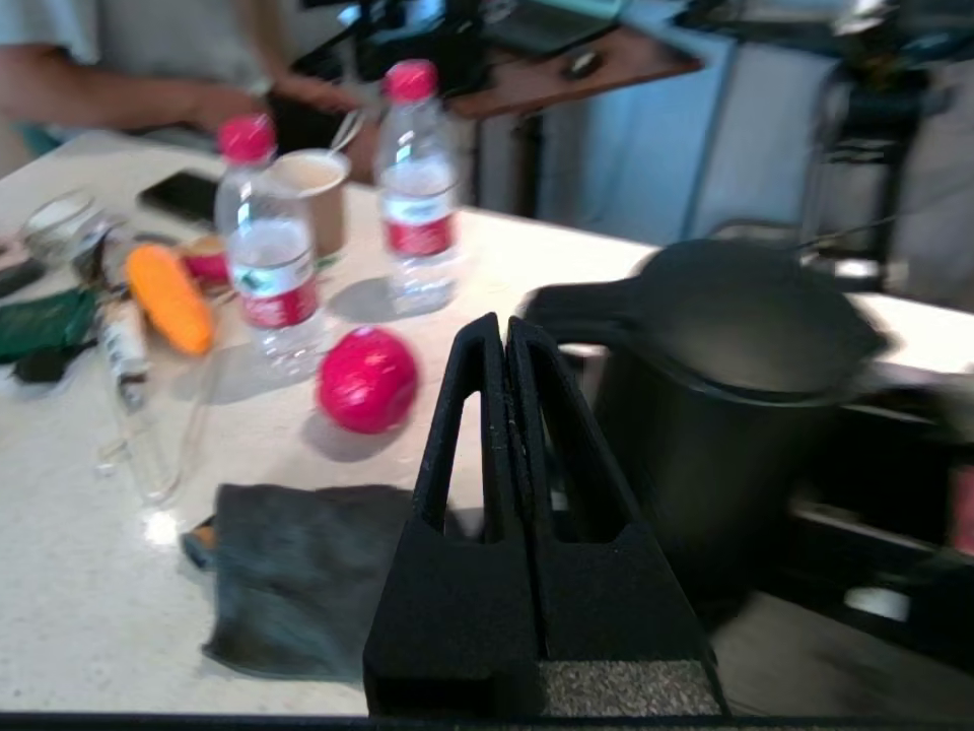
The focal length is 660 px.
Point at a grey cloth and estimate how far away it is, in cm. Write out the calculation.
Pixel: (307, 541)
Edges: (300, 677), (314, 492)
Size in pixels = √((314 - 300)² + (677 - 492)²) = 186 px
Real size ≈ 10.9 cm
Depth = focal length × real size / size in pixels = 660 × 10.9 / 186 = 38.7 cm
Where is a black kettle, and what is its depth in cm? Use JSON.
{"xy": [736, 336], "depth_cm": 30.8}
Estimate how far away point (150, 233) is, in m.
0.736
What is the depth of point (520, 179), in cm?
161.0
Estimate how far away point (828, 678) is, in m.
0.369
